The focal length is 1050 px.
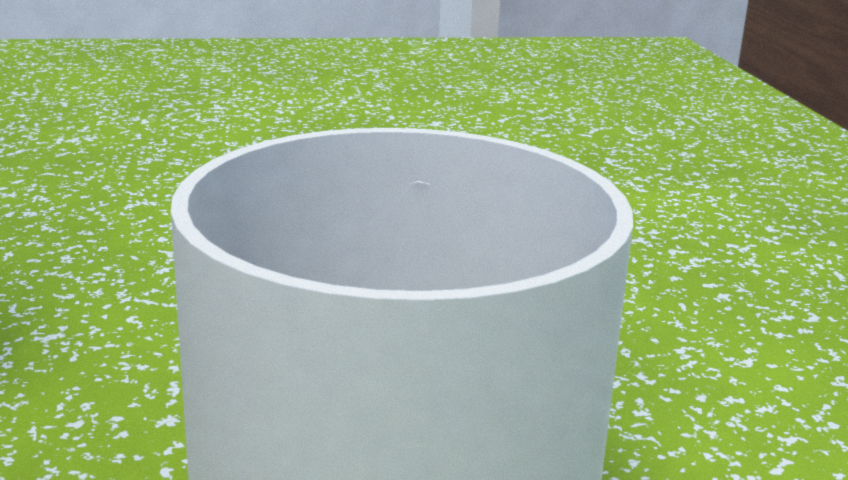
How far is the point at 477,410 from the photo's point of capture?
6.95 inches

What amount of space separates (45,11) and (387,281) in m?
2.178

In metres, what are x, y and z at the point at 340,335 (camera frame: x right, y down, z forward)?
(-0.013, 0.015, 0.170)

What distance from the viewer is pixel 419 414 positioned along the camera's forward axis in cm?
17.4

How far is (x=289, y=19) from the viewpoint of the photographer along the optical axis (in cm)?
238.5

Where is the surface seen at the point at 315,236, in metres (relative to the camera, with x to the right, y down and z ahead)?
(-0.026, -0.001, 0.249)

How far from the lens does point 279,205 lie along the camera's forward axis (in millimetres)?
240

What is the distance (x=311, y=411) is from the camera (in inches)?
6.96

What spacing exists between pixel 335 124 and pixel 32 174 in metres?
0.148

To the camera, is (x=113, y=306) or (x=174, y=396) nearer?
(x=174, y=396)

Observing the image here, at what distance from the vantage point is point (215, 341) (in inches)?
7.25

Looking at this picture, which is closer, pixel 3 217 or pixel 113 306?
pixel 113 306

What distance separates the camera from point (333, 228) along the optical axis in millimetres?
250

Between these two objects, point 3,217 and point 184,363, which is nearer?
point 184,363

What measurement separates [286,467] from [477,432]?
0.034m

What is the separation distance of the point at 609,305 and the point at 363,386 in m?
0.048

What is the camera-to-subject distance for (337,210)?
0.249m

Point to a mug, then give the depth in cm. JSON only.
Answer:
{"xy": [396, 352], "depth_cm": 17.0}
